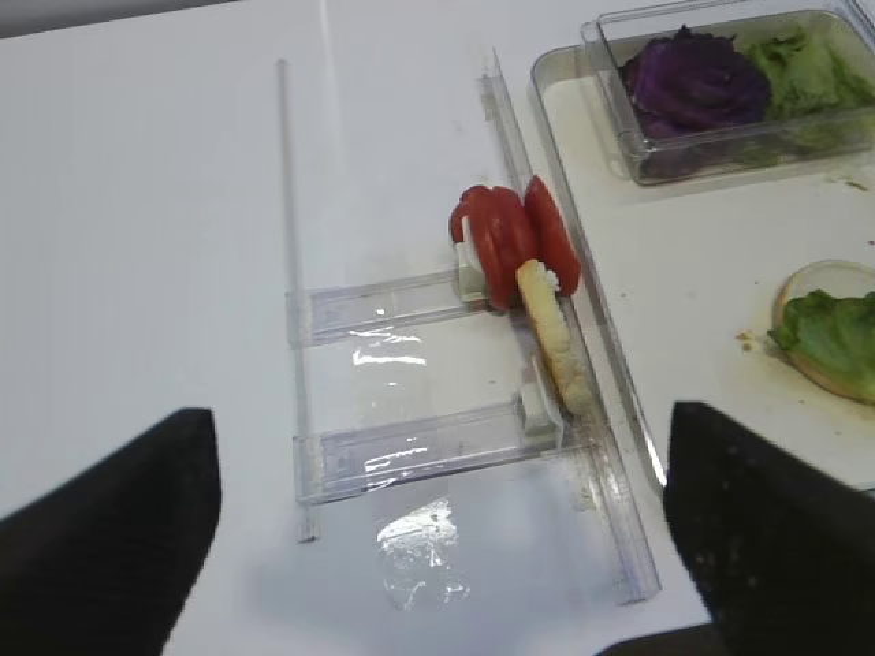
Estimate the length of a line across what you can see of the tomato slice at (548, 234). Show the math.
Actual span ~ 7.3 cm
Edges: (529, 185), (572, 292)
Span in pixels = sqrt((572 - 529)**2 + (292 - 185)**2) = 115 px
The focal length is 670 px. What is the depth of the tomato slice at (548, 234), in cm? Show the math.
Depth = focal length * actual span / span in pixels = 670 * 7.3 / 115 = 42.5 cm
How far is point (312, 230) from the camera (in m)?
0.482
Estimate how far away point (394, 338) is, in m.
0.434
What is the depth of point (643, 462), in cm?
38.3
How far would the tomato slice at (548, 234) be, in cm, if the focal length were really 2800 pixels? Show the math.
Depth = focal length * actual span / span in pixels = 2800 * 7.3 / 115 = 177.7 cm
